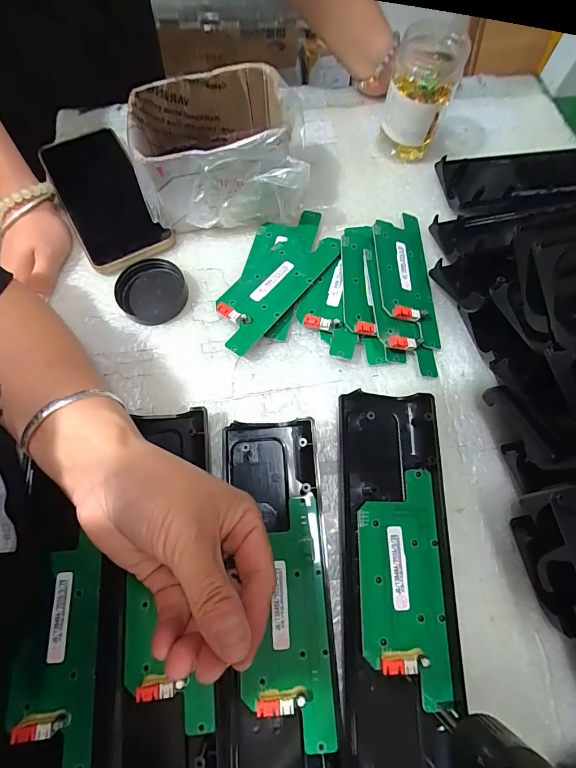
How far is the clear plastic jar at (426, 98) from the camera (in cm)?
34.2
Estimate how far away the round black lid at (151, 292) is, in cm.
31.6
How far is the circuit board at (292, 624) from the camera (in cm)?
23.3
